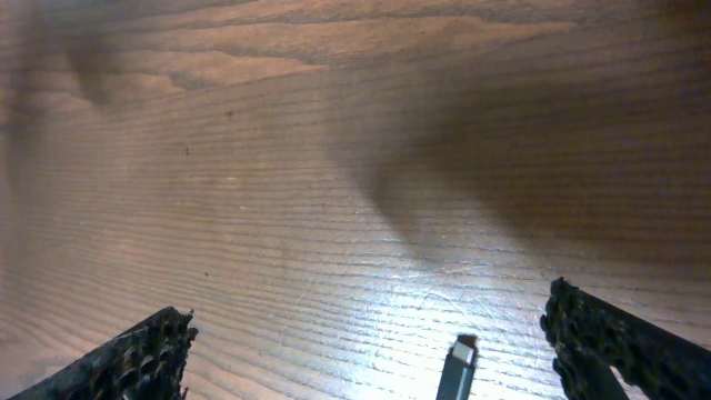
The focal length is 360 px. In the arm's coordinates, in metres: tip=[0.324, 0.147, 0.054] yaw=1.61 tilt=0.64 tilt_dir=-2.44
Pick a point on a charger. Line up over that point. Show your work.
Charger: at (456, 367)
Spot straight below the gripper: (415, 290)
Gap right in the picture ≈ 0.017 m
Gap up in the picture ≈ -0.029 m
Picture right, in the arm's axes = (cos(yaw), sin(yaw)) = (cos(1.61), sin(1.61)) = (-0.039, 0.999)
Picture up, in the arm's axes = (-sin(yaw), cos(yaw)) = (-0.999, -0.039)
Move = gap right × picture right + gap up × picture up = 0.017 × (-0.039, 0.999) + (-0.029) × (-0.999, -0.039) = (0.028, 0.018) m
Target = tip + move = (0.324, 0.147) + (0.028, 0.018) = (0.352, 0.165) m
Length of the move = √(0.028² + 0.018²) = 0.033 m
Lined up already (within 0.02 m)? 0.033 ≥ 0.02, so no
